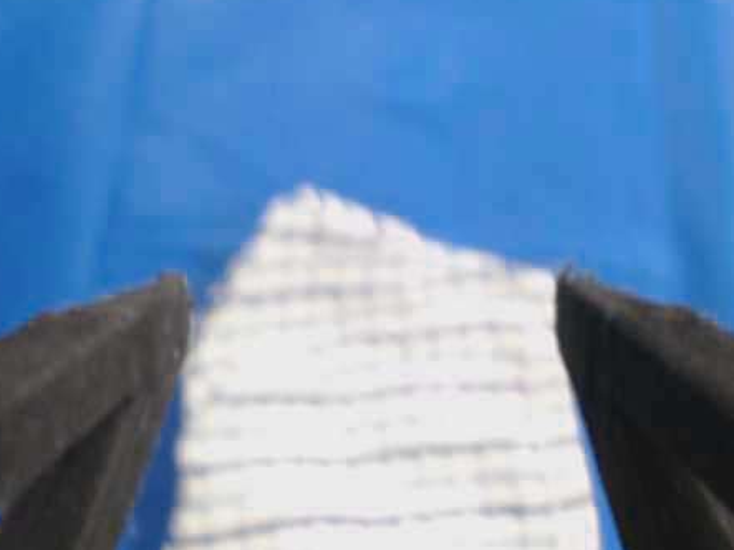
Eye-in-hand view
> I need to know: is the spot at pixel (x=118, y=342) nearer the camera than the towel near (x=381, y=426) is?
yes
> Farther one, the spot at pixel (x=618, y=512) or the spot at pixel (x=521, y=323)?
the spot at pixel (x=521, y=323)
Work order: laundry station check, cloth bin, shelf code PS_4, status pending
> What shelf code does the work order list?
PS_4
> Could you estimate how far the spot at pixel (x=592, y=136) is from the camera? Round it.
~20 in
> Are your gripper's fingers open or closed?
Open, spread apart
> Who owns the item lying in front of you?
I can't tell who owns it from a photo.
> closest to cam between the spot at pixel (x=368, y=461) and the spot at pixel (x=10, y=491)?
the spot at pixel (x=10, y=491)
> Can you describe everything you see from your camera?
A white cloth with thin dark stripes lies on a bright blue surface, with one of its ends pointing away from me. Two dark gripper fingers reach in from the left and right edges, on either side of the cloth. The picture is rather blurry.
